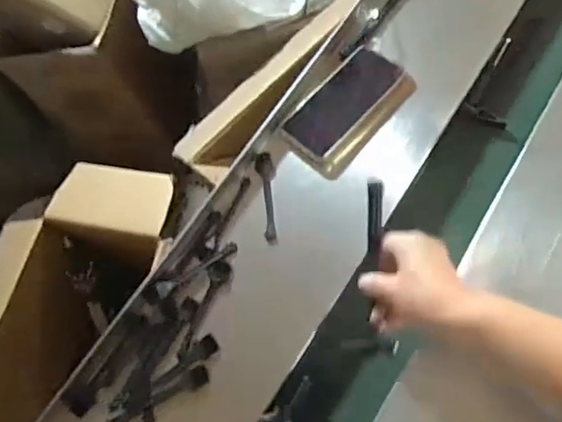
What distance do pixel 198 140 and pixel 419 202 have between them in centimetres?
54.8

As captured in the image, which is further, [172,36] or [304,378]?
[172,36]

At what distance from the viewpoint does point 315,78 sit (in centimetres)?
69.5

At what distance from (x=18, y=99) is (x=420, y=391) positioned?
1.487m

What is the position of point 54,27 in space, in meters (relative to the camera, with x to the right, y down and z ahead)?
(-0.492, -0.401, 1.233)

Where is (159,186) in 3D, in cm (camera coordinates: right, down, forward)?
(-26.0, -5.6, 123.7)

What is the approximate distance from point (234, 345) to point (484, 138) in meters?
0.369

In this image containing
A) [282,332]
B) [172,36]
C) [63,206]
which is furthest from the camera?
[172,36]

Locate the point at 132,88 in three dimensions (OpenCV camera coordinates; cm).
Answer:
(-35.3, -29.3, 135.1)

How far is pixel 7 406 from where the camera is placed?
988 millimetres

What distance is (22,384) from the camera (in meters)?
1.009

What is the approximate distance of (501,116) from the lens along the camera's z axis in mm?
654

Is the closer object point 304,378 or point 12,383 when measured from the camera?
point 304,378

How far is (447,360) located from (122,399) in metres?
0.329

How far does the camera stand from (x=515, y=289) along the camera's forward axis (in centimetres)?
55.9

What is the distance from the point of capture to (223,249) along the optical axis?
0.644 metres

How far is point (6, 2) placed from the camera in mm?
1183

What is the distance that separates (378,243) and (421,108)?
0.200 m

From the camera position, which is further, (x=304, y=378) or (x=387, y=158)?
(x=387, y=158)

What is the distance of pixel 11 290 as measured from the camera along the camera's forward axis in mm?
1031

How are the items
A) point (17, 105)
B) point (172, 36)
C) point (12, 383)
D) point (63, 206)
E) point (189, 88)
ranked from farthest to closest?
point (17, 105), point (189, 88), point (172, 36), point (63, 206), point (12, 383)

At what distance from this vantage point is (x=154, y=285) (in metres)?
0.635

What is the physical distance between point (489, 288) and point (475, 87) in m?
0.255
